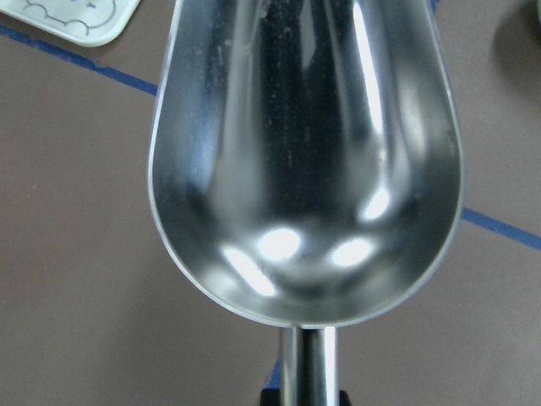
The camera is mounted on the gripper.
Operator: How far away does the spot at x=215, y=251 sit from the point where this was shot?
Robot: ~9.9cm
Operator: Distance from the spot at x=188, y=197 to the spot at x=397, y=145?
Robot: ~5.7cm
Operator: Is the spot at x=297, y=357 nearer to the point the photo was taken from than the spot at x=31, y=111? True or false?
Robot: true
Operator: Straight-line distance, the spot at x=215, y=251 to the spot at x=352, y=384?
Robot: ~24.6cm
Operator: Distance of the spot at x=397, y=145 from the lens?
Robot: ~10.3cm
